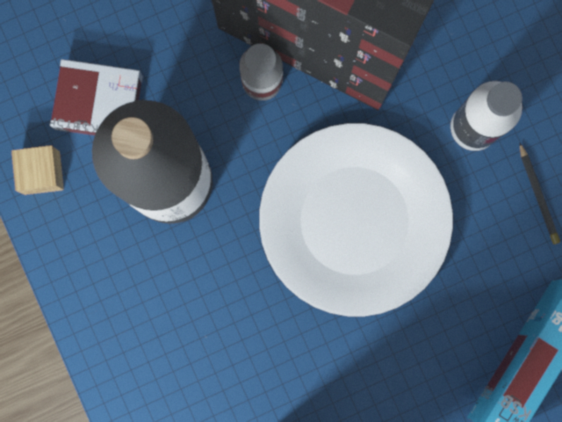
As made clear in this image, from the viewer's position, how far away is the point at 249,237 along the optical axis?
1160 millimetres

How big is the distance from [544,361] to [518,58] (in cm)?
32.8

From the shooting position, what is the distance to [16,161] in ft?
3.69

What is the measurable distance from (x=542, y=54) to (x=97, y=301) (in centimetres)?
53.8

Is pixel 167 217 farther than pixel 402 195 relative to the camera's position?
No

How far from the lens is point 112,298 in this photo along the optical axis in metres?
1.16

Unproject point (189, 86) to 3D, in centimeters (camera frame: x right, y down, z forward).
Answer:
(-9.8, -13.2, 117.4)

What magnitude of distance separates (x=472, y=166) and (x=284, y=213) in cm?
20.6

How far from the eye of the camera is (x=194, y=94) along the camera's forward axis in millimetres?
1173

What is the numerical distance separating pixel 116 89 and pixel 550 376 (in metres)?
0.52

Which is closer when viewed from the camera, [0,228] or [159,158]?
[159,158]

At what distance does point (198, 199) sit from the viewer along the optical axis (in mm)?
1082

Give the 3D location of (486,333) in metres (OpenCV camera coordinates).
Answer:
(0.215, 0.128, 1.151)

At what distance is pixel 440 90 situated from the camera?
1.17 m

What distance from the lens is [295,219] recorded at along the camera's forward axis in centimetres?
115.5

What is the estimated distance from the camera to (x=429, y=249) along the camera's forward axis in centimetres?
114.3

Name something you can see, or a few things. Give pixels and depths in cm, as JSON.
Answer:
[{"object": "pencil", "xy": [539, 196], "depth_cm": 115.6}, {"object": "bottle", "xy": [486, 115], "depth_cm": 103.6}]

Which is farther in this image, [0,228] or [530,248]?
[0,228]
